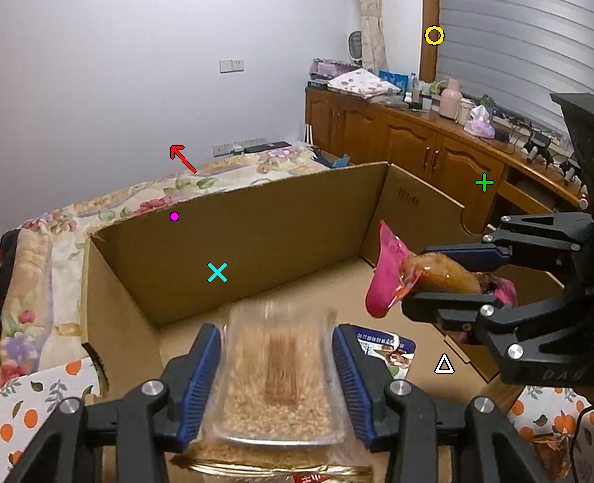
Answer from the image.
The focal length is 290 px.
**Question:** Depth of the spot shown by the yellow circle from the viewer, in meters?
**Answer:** Approximately 1.389 metres

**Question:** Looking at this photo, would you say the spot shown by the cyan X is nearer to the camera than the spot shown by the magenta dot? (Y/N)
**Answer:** N

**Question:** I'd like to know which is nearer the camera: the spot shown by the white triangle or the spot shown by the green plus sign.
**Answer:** The spot shown by the white triangle

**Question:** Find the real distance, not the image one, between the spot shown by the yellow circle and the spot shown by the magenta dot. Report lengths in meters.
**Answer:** Approximately 2.027 metres

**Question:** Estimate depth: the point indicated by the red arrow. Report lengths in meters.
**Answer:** Approximately 1.762 metres

